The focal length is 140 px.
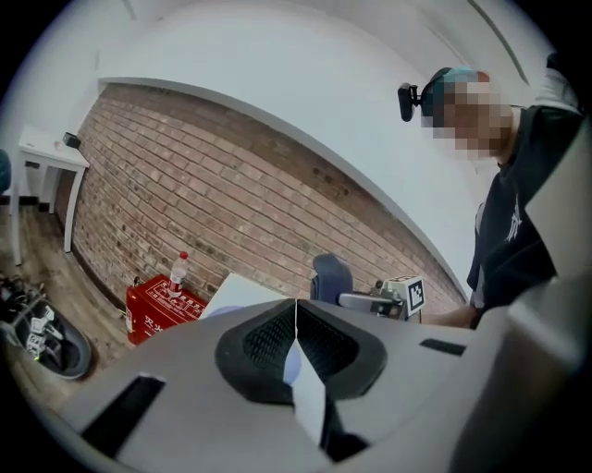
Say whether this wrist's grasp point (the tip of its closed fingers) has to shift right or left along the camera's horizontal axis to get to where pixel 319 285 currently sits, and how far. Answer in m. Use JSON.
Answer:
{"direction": "right", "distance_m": 0.033}

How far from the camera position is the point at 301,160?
63.2 cm

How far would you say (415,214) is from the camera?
0.63 meters

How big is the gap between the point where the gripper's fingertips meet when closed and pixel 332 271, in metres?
0.14

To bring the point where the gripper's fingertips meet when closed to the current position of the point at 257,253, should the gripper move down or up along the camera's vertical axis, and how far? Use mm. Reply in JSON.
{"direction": "down", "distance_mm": 41}

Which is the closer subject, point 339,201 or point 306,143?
point 306,143

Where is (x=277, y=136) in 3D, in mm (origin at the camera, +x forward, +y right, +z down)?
(599, -87, -477)

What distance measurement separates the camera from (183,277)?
48.4 centimetres

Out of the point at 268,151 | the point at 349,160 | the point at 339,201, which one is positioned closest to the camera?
the point at 349,160

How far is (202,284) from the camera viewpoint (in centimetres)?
59.1

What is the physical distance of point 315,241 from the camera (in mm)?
680

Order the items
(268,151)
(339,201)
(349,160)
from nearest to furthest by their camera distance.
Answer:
(349,160), (268,151), (339,201)

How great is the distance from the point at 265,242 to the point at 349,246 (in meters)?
0.44

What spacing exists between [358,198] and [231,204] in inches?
25.28

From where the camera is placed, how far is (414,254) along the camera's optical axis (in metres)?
0.84

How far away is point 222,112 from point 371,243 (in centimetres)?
108.2

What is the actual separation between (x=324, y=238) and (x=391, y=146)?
0.61 meters

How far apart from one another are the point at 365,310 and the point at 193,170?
32.06 inches

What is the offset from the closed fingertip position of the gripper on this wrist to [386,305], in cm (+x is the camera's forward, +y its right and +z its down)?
(9.9, 15.5, 7.7)

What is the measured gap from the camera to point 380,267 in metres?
0.78

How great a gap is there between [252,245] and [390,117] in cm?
102.6

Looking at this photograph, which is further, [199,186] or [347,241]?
[347,241]

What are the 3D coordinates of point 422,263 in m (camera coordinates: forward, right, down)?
(0.867, 1.000, 0.241)

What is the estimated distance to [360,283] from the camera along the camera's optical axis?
2.470 feet

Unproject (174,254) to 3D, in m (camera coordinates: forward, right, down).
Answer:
(0.553, -0.595, 0.104)

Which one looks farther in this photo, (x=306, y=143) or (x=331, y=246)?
(x=331, y=246)

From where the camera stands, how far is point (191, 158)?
53.2 centimetres
